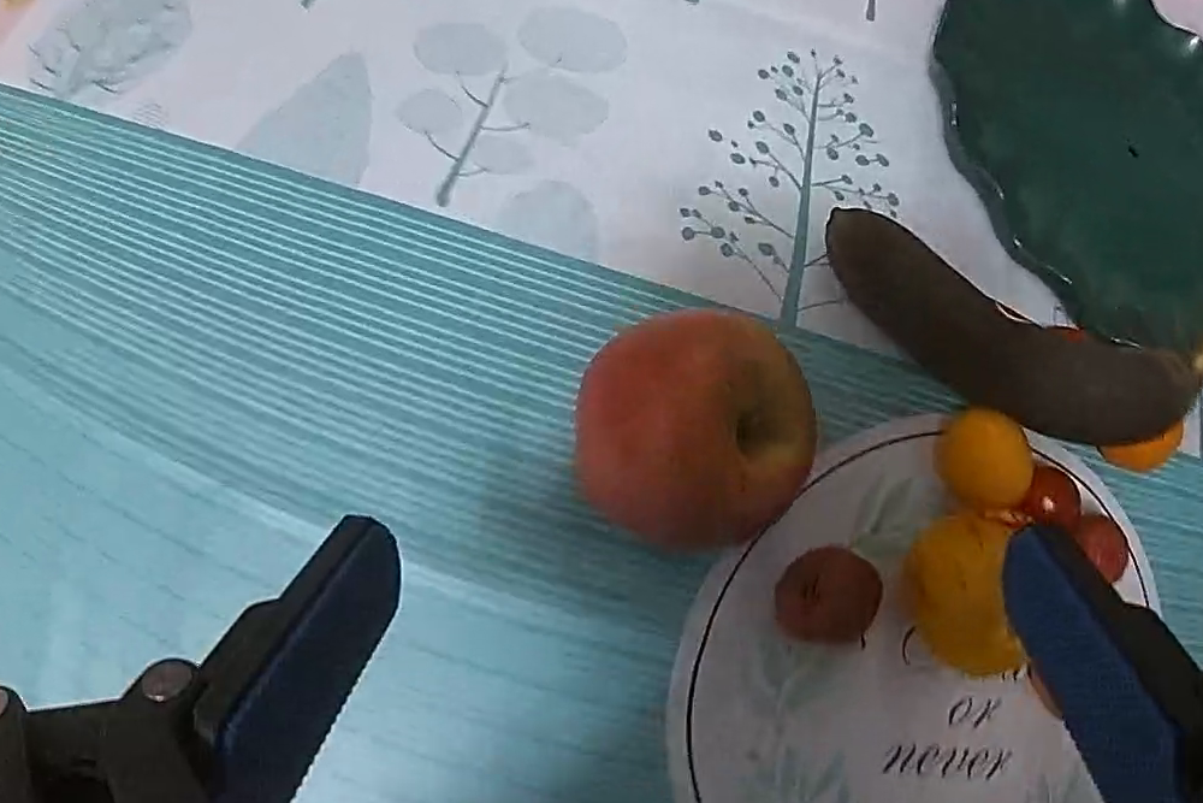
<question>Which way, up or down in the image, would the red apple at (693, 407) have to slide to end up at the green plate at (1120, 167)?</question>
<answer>Up.</answer>
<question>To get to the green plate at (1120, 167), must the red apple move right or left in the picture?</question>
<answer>Right.</answer>
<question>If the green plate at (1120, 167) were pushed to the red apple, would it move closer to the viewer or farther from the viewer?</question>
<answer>Closer.</answer>
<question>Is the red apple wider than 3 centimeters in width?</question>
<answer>Yes.</answer>
